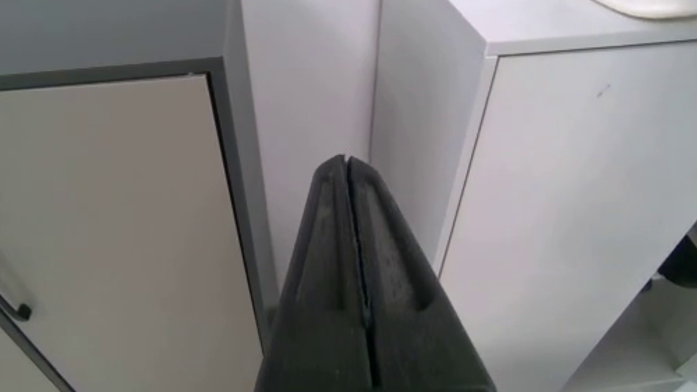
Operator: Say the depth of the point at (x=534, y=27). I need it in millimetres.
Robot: 310
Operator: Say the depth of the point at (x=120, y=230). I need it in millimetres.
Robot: 355
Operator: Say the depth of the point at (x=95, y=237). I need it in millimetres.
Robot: 355
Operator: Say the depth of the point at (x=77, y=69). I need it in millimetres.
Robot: 266
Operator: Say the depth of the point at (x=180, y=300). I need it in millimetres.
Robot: 426
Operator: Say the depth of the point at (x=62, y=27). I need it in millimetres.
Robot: 303
